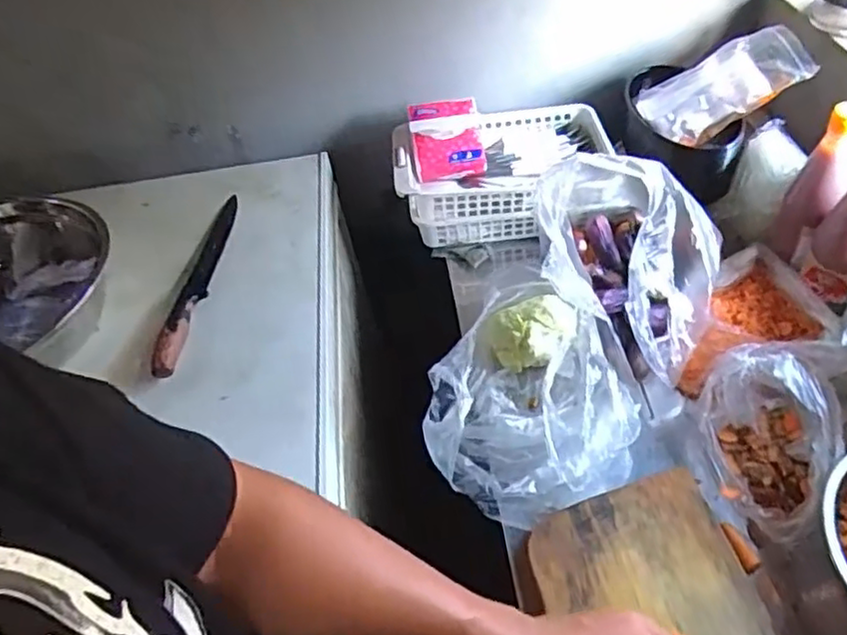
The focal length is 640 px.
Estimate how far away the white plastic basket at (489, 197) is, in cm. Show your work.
Endpoints: (392, 176), (614, 149)
True span ≈ 32.2 cm
Span in the image = sqrt((614 - 392)^2 + (176 - 149)^2) = 224 px
Distance from the camera = focal length * true span / span in the image = 640 * 32.2 / 224 = 92.0 cm
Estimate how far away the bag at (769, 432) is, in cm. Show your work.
Endpoints: (775, 348), (776, 542)
True span ≈ 18.8 cm
Span in the image = sqrt((776 - 775)^2 + (542 - 348)^2) = 194 px
Distance from the camera = focal length * true span / span in the image = 640 * 18.8 / 194 = 62.0 cm
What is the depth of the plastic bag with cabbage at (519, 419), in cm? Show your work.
Endpoints: (595, 317), (449, 485)
True span ≈ 23.4 cm
Span in the image = sqrt((595 - 449)^2 + (485 - 317)^2) = 223 px
Distance from the camera = focal length * true span / span in the image = 640 * 23.4 / 223 = 67.2 cm
